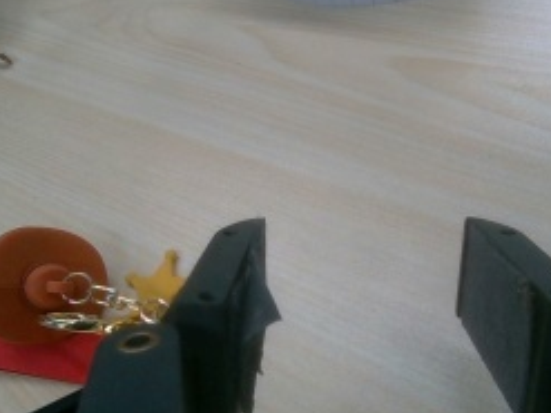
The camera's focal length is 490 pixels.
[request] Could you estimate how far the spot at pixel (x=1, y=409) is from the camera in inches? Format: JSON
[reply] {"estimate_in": 6.4}
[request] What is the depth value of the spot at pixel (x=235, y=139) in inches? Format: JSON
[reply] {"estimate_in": 7.9}
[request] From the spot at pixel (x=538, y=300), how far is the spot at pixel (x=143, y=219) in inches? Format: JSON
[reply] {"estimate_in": 6.0}
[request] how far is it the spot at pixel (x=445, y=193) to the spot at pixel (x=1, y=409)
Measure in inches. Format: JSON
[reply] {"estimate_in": 6.4}
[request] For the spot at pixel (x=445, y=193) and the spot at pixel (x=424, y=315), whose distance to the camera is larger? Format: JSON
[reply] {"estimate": "spot at pixel (x=445, y=193)"}
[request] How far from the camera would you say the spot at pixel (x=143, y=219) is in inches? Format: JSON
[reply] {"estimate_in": 7.5}
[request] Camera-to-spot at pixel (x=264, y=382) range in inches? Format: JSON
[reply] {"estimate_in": 5.5}
